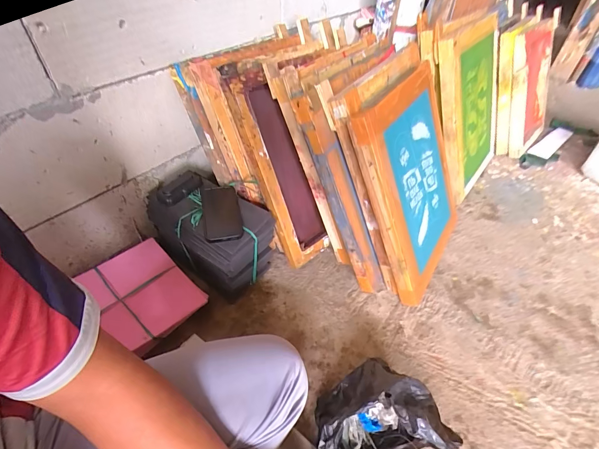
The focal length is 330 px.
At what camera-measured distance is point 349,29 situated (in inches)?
43.33

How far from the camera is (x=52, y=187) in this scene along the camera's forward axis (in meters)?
0.614

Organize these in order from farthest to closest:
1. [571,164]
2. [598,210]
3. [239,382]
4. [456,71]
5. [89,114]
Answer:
[571,164]
[598,210]
[456,71]
[89,114]
[239,382]

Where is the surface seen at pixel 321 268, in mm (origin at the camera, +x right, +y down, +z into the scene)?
(56, 114, 849)

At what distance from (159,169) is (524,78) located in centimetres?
115.0

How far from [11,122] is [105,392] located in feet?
1.560

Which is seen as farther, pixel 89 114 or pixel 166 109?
pixel 166 109

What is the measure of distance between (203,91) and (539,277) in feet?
3.008

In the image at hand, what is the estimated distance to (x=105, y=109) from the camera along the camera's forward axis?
25.13 inches

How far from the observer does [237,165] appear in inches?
29.94

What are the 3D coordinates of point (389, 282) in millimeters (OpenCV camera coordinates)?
(216, 142, 793)

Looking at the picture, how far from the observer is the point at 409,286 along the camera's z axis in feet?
2.379

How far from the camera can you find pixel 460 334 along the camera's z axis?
0.727m

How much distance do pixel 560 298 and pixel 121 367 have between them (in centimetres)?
92.7

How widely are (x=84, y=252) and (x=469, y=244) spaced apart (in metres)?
0.970

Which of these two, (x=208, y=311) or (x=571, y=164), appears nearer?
(x=208, y=311)

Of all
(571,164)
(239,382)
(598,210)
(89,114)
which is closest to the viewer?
(239,382)

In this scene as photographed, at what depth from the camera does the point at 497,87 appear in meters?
1.103

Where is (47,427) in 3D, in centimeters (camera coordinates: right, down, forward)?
(-33.4, 26.8, 42.2)

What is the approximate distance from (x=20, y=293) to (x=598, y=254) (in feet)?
3.947

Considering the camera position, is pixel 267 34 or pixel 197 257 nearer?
pixel 197 257

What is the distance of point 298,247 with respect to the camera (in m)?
0.804

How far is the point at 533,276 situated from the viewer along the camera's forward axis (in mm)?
835
